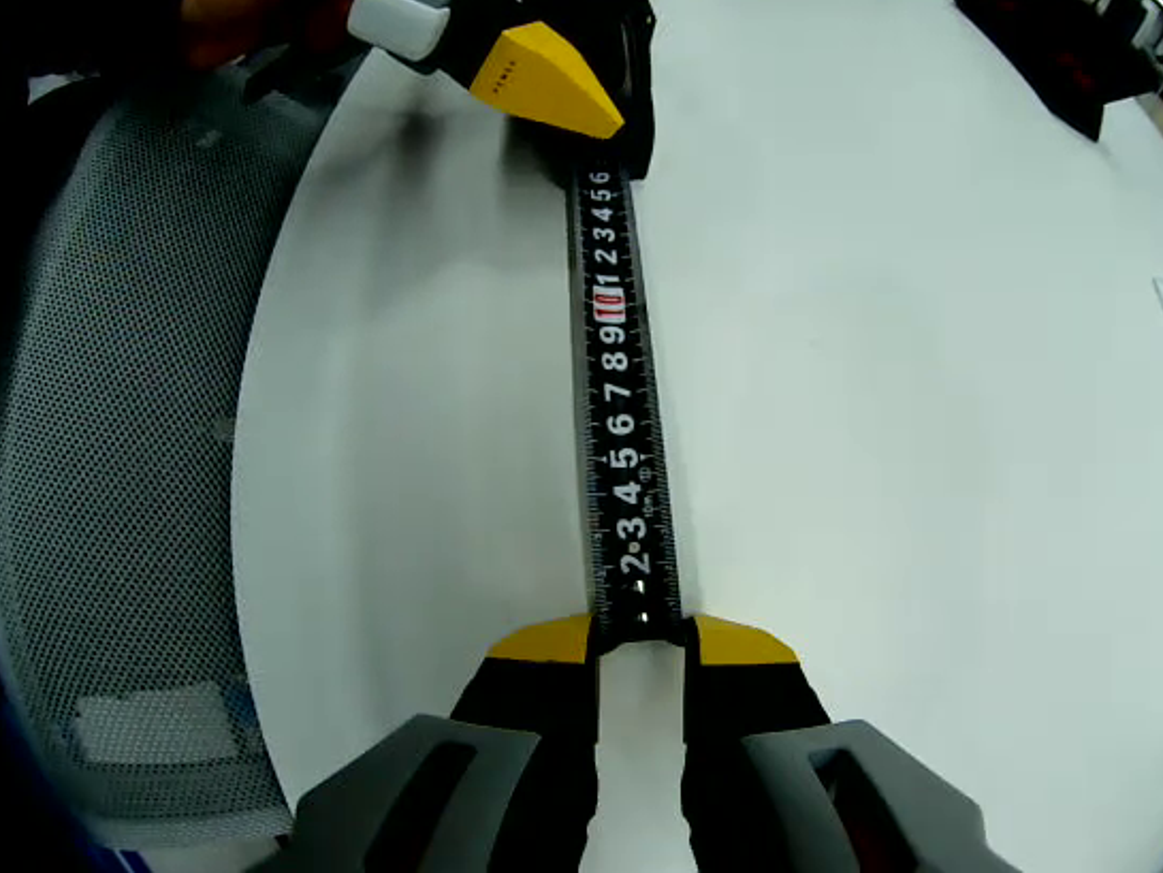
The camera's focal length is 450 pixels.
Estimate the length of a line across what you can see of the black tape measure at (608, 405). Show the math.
True size ≈ 2.2 cm
Endpoints: (579, 408), (655, 401)
Apparent size = sqrt((655 - 579)^2 + (408 - 401)^2) = 76 px
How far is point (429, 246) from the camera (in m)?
0.164
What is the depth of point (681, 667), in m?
0.121
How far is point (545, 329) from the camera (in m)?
0.152
